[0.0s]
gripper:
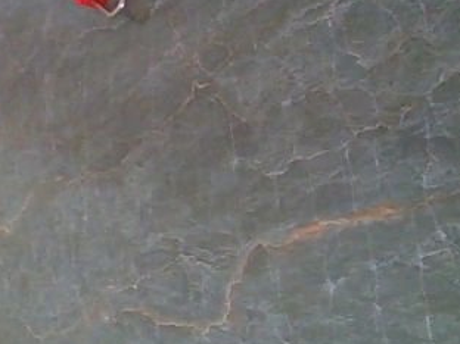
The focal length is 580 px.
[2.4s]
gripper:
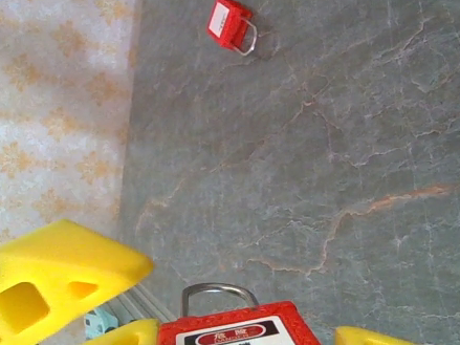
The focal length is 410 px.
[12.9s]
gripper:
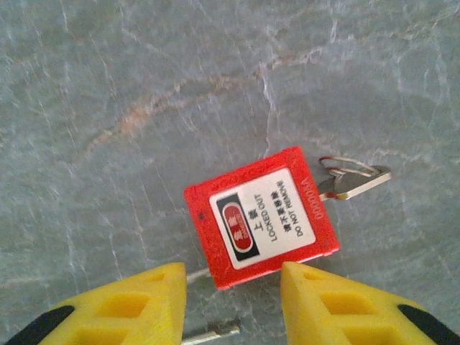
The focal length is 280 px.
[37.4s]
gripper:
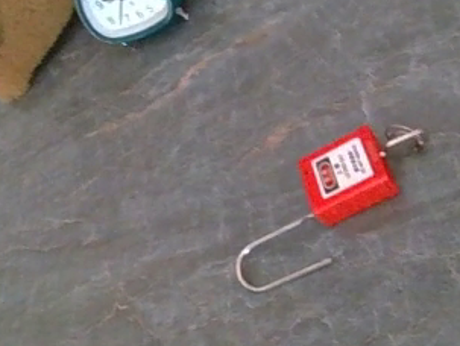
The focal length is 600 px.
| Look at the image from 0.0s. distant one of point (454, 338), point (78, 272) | point (78, 272) |
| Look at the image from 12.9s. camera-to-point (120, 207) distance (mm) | 127 |
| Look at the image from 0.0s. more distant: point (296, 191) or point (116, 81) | point (116, 81) |
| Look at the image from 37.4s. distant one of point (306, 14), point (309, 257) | point (306, 14) |
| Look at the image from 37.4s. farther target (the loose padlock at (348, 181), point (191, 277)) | point (191, 277) |
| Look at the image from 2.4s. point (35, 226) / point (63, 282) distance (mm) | 674 |
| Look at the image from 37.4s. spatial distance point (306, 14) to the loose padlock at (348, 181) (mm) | 161 |
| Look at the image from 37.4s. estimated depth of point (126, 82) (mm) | 505 |
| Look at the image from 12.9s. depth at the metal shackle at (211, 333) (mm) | 117 |
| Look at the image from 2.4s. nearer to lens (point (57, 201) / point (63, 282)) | point (63, 282) |
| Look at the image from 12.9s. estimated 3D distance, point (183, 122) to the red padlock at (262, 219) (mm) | 57 |
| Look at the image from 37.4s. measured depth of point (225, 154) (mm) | 402 |
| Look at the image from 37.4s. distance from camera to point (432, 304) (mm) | 279 |
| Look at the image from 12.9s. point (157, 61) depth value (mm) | 130 |
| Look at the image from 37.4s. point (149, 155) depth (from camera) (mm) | 444 |
